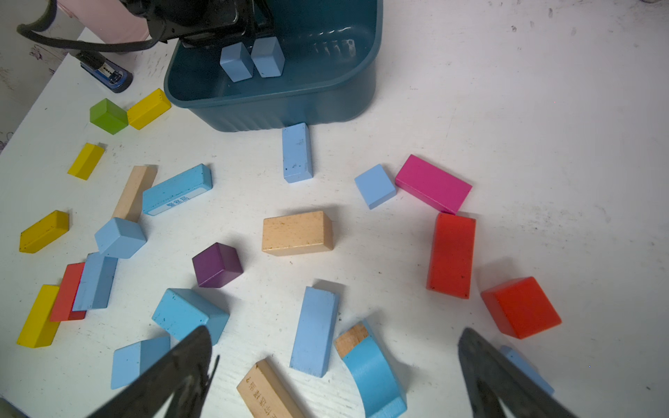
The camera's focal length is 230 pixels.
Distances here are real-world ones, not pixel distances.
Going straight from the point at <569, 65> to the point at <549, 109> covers 5.4 centimeters.
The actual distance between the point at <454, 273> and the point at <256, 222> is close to 19.8 centimeters.
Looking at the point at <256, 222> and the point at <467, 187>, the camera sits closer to the point at <467, 187>.
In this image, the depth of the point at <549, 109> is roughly 22.4 centimeters.
